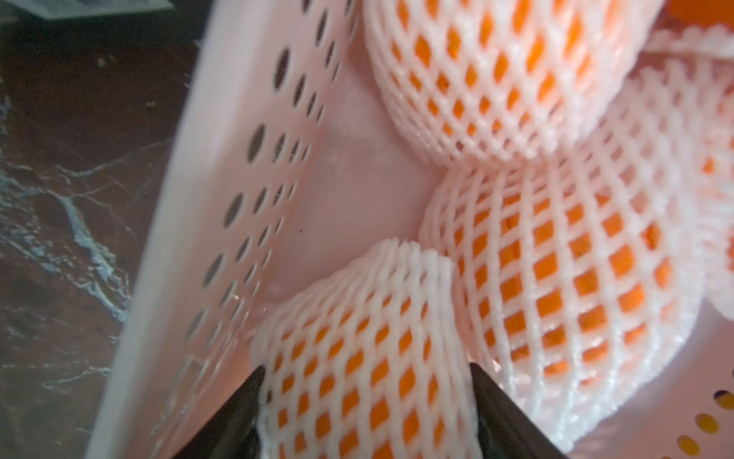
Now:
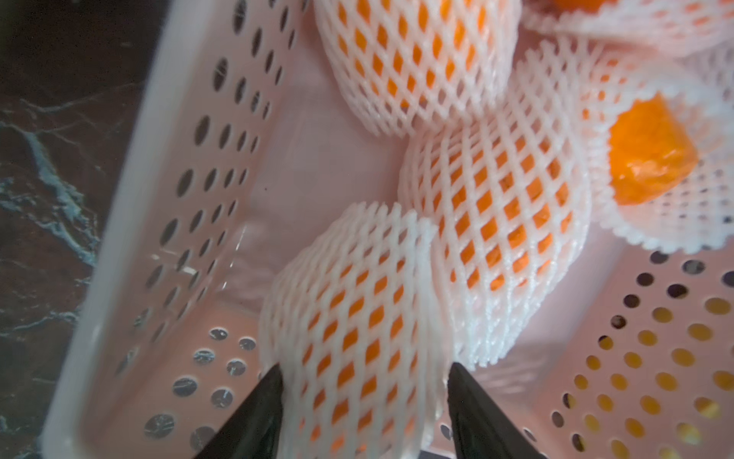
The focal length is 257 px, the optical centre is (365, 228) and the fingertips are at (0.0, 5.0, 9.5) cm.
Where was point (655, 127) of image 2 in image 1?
out of view
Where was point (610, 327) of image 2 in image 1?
[714, 405]
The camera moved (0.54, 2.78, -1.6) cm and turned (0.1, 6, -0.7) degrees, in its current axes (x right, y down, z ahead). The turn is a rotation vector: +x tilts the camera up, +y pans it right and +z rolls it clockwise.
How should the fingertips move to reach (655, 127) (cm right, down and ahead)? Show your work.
In image 1: out of view, so can't triangulate
Estimated depth ≈ 9.3 cm
Right of the camera ≈ 10.6 cm
Down from the camera ≈ -3.4 cm
Offset = (right, down, depth) − fingertips = (10.6, -3.4, 9.3) − (0.0, 5.0, 9.5) = (10.6, -8.4, -0.2) cm
If I closed now, would that point be between the fingertips? no
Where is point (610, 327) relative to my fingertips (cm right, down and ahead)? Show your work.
In image 1: (714, 405)
Lens distortion: small
With the camera's turn undone = (714, 405) rotated by (-0.1, -6, 0.7) degrees = (645, 388)
Shift in y = 388 − 327 = 61 px
Pixels from centre = 388 − 228 = 160 px
Depth = (focal length × move down − pixels from centre × move ahead) ÷ shift = (257 × 2.78 − 160 × (-1.6)) ÷ 61 = (714.46 − (-256)) ÷ 61 = 970.46 ÷ 61 = 15.9 cm
Right of the camera ≈ 15.2 cm
Down from the camera ≈ 5.8 cm
Offset = (right, down, depth) − fingertips = (15.2, 5.8, 15.9) − (0.0, 5.0, 9.5) = (15.2, 0.8, 6.4) cm
If I closed now, would that point be between the fingertips? no
